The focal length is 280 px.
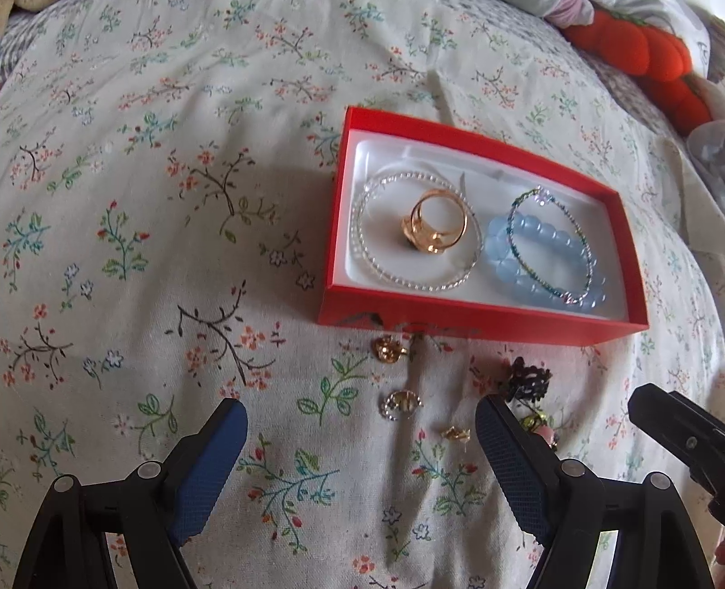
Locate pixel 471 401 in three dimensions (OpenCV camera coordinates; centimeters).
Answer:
(5.7, 5.1, 16.4)

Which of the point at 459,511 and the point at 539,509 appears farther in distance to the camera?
the point at 459,511

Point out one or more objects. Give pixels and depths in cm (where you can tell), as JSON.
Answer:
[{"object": "red box", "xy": [476, 324], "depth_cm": 14.5}, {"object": "clear bead bracelet", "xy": [362, 252]}, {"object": "thin teal bead bracelet", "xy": [584, 244]}, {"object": "blue bead bracelet", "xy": [543, 239]}]

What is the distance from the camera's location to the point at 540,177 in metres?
0.164

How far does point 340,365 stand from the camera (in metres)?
0.158

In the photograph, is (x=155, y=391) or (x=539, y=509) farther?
(x=155, y=391)

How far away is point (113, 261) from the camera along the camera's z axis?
0.140 metres

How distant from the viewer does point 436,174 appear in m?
0.160

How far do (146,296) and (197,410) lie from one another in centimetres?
6.2

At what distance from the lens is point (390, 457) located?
15.0cm

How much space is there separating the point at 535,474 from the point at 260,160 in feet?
0.654

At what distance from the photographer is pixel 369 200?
0.147 metres

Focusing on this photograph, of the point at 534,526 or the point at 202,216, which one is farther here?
the point at 202,216

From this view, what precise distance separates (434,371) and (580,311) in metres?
0.084

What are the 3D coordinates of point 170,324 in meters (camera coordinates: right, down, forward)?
(-0.092, 0.009, 0.138)

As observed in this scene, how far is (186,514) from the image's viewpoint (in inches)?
2.37

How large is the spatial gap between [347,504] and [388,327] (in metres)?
0.089

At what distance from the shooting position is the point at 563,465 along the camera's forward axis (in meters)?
0.069
